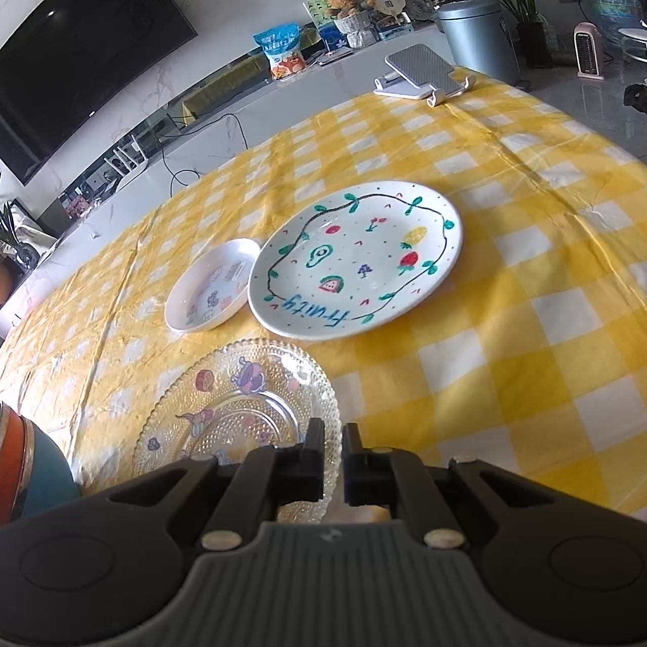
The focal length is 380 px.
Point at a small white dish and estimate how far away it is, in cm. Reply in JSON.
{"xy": [211, 294], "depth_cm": 30.2}
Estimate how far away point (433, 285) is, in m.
0.192
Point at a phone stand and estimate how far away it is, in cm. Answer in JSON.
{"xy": [421, 71], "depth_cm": 35.4}
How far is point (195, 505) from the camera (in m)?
0.071
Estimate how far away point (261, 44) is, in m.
1.246
